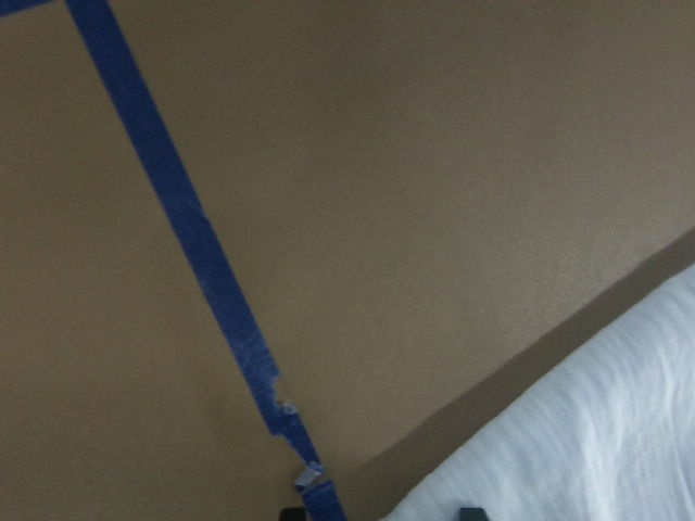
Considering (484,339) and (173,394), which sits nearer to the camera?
(173,394)

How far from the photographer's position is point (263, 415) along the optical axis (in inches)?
6.03

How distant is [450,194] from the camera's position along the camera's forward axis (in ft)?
0.53

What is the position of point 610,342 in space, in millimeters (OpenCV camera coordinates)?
(90, 27, 173)

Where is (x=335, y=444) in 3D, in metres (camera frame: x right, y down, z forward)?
(-0.004, 0.057, 0.159)

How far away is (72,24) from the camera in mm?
131

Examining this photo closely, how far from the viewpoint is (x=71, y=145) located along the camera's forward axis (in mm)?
134

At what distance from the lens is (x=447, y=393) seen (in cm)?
16.6

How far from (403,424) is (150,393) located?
0.08m

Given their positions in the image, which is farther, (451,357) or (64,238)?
(451,357)

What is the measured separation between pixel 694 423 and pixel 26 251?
225 mm

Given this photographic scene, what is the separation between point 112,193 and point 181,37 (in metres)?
0.05

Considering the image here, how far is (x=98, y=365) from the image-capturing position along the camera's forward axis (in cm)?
14.1

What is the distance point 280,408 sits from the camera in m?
0.15

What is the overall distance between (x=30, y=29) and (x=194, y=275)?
0.248 feet

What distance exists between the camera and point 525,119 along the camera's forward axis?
0.16m

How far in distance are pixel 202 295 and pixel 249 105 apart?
56mm

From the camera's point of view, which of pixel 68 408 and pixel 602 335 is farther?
pixel 602 335

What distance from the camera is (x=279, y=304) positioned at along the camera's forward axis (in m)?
0.15

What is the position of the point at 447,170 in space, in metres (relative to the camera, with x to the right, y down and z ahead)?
(0.031, -0.029, 0.159)

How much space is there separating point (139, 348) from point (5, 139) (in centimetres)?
6.5
